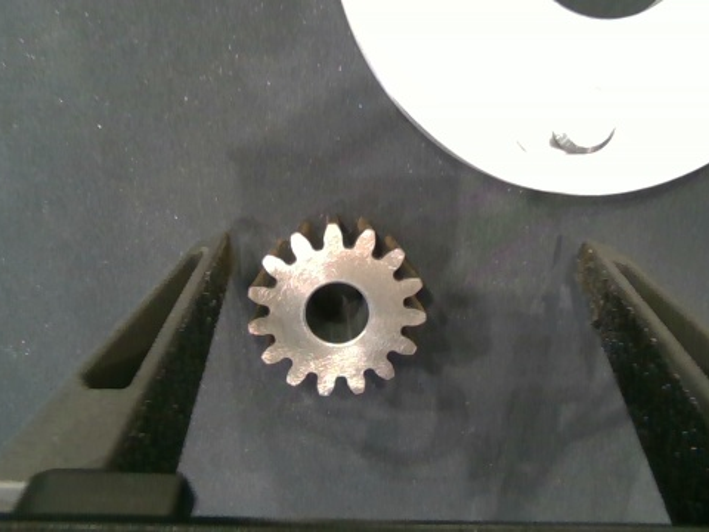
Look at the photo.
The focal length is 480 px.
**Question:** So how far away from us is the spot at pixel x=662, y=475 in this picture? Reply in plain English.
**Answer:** The range from the camera to the spot at pixel x=662, y=475 is 8.7 centimetres.

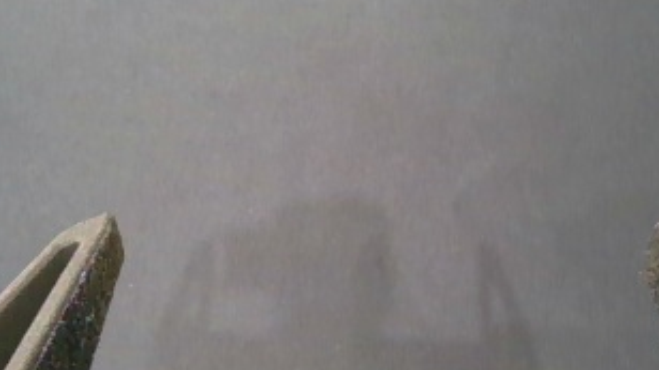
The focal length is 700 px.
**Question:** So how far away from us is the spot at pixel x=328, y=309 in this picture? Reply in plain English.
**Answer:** The range from the camera to the spot at pixel x=328, y=309 is 23.9 centimetres.

